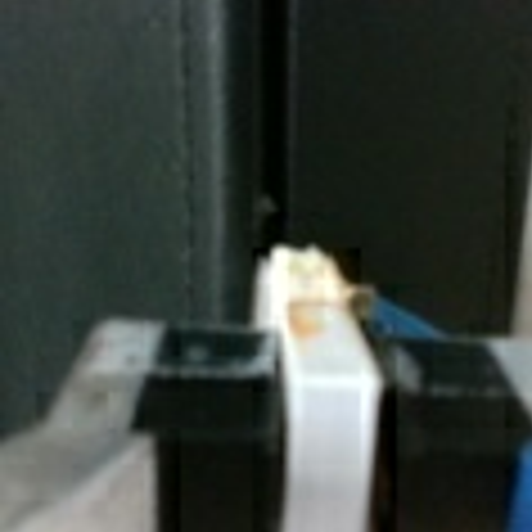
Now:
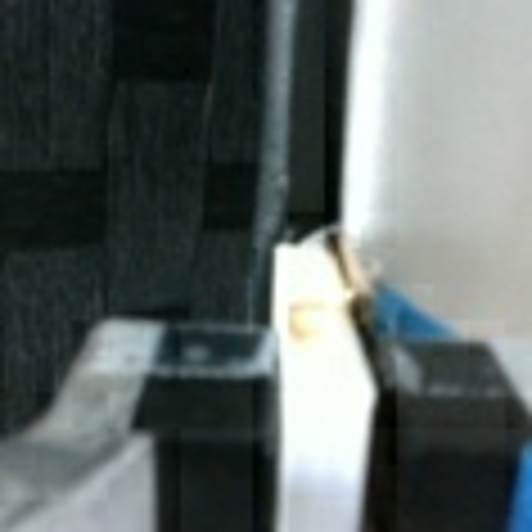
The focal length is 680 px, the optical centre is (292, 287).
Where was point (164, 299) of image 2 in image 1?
out of view
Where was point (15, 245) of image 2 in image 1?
out of view
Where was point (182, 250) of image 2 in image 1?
out of view
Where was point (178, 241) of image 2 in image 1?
out of view
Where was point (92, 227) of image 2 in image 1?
out of view
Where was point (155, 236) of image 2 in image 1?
out of view
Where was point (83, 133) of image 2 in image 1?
out of view
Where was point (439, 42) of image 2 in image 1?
out of view
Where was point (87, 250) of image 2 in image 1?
out of view
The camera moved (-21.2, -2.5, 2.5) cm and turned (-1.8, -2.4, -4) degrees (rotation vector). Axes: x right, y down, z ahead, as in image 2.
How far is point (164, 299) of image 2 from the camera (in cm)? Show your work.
In image 1: out of view, so can't triangulate
Estimated depth ~ 27.7 cm
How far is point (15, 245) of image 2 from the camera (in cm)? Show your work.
In image 1: out of view, so can't triangulate
Estimated depth ~ 24.1 cm
